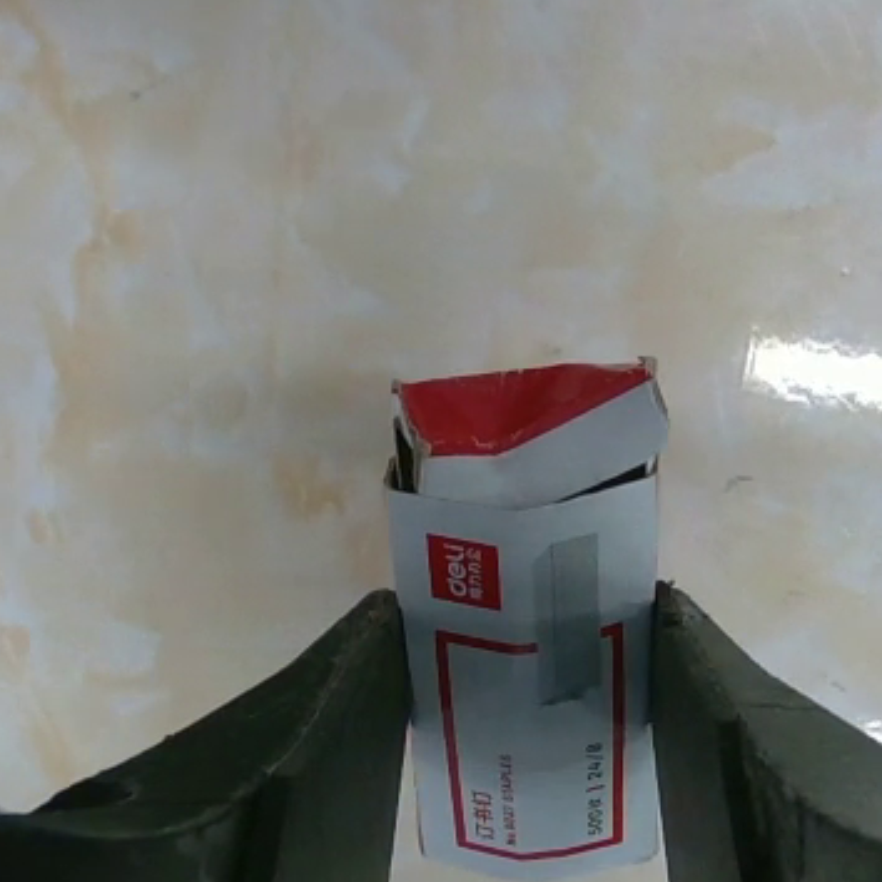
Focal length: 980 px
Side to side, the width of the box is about 3.3 centimetres.
